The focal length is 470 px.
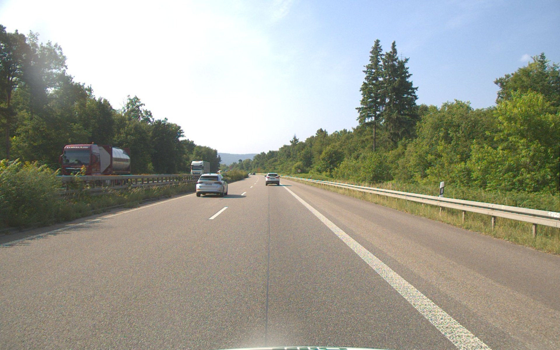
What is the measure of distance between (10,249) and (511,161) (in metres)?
18.6

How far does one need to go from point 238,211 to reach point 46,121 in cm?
5945

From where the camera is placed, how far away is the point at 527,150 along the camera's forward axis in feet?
63.4

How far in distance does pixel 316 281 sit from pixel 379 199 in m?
19.6

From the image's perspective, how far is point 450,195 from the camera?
19073mm

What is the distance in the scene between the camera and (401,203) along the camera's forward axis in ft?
67.9

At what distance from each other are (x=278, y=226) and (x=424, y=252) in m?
5.44

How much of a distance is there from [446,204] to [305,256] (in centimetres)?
897

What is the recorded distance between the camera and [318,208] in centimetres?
2160

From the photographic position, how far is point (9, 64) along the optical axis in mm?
56816

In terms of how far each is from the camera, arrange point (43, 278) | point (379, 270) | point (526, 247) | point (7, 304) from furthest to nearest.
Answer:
point (526, 247), point (379, 270), point (43, 278), point (7, 304)

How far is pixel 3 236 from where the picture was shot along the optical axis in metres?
11.5

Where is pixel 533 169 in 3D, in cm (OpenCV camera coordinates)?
(1093, -13, 2072)

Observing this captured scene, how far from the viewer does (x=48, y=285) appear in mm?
6539

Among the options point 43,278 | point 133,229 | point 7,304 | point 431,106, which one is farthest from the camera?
point 431,106

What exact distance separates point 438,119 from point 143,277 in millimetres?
50259

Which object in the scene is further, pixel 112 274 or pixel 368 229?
pixel 368 229

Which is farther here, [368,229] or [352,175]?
[352,175]

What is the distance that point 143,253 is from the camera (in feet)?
29.9

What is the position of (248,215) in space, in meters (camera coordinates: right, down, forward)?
(-1.34, 1.54, 17.50)

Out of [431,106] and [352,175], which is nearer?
[431,106]

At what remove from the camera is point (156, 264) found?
8069 mm

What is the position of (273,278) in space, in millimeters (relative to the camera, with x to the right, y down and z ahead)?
(-162, 1525, 7086)
